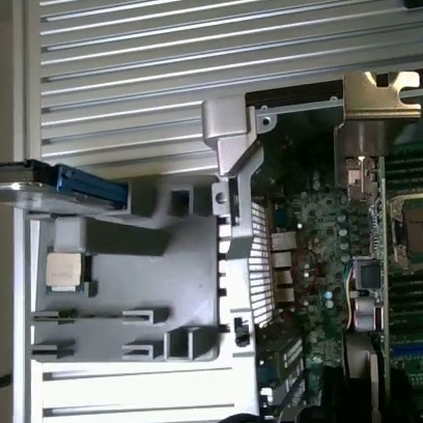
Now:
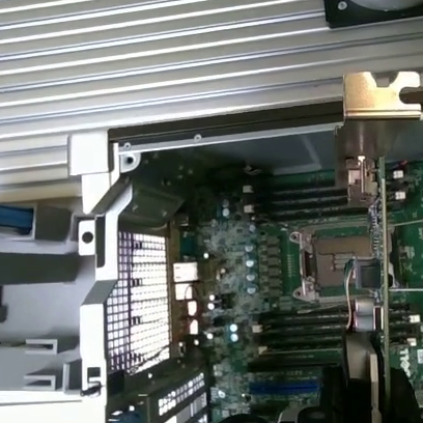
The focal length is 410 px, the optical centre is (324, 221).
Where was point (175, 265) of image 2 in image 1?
[273, 235]
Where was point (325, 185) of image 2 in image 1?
[412, 156]
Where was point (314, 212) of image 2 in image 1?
[403, 182]
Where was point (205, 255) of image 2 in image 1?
[299, 225]
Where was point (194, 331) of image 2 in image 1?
[291, 298]
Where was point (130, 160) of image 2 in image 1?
[265, 122]
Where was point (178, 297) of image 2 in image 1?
[276, 265]
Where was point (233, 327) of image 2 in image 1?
[328, 294]
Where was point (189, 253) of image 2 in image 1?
[281, 224]
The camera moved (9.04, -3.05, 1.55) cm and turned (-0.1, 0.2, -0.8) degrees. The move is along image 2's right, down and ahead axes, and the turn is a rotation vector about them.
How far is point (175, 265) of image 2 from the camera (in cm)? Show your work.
Match in image 1: (273, 235)
Lens distortion: small
Without the rotation = (273, 235) rotated by (0.1, -0.2, 0.8) degrees = (271, 234)
Shift in x = 271 − 175 = 96 px
Pixels from centre = 271 − 324 = -53 px
Depth = (focal length × move right − pixels from centre × move ahead) / shift = (410 × 9.04 − (-53) × 1.55) / 96 = (3706.4 − (-82.15)) / 96 = 3788.55 / 96 = 39.5 cm
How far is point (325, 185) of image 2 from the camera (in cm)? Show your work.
Match in image 1: (412, 156)
Lens distortion: small
Without the rotation = (412, 156) rotated by (0.1, -0.2, 0.8) degrees = (411, 157)
Shift in x = 411 − 325 = 86 px
Pixels from centre = 411 − 324 = 87 px
Depth = (focal length × move right − pixels from centre × move ahead) / shift = (410 × 9.04 − 87 × 1.55) / 86 = (3706.4 − 134.85) / 86 = 3571.55 / 86 = 41.5 cm
